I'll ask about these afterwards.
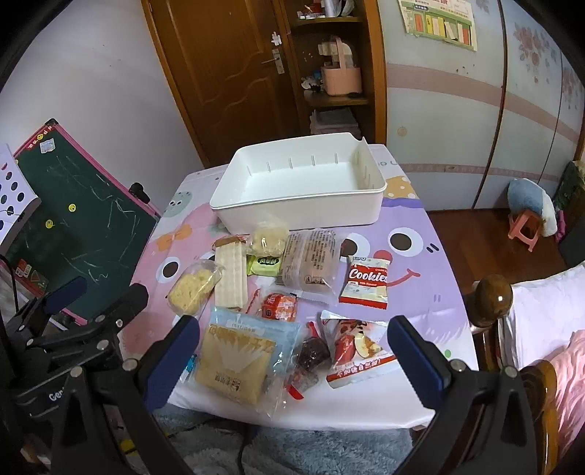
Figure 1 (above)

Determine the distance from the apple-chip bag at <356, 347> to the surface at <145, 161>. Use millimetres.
From the apple-chip bag at <356, 347> to the surface at <145, 161> it is 1371 mm.

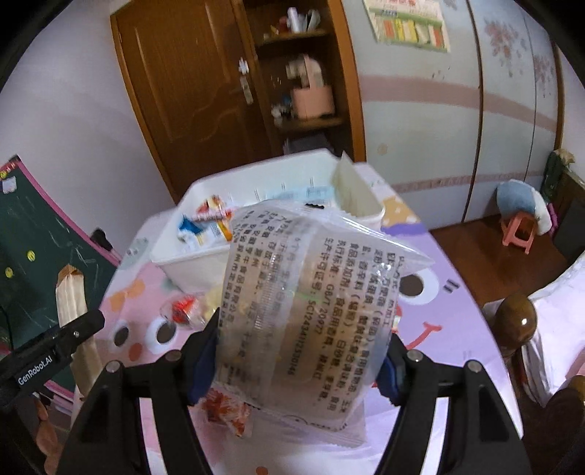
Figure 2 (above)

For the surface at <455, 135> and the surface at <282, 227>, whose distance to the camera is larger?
In this photo, of the surface at <455, 135> and the surface at <282, 227>, the more distant one is the surface at <455, 135>.

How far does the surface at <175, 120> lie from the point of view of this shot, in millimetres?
The z-distance from the camera to the surface at <175, 120> is 1172 mm.

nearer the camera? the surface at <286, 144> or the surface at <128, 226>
Comparing the surface at <286, 144> with the surface at <128, 226>, the nearer to the camera is the surface at <128, 226>.

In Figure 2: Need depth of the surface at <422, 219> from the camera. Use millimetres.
The distance between the lens and the surface at <422, 219> is 1150 mm.

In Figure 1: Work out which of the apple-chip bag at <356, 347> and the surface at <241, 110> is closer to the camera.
Of the apple-chip bag at <356, 347> and the surface at <241, 110>, nearest the camera position is the apple-chip bag at <356, 347>.

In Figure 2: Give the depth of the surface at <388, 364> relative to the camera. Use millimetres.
From the lens, the surface at <388, 364> is about 72 mm away.

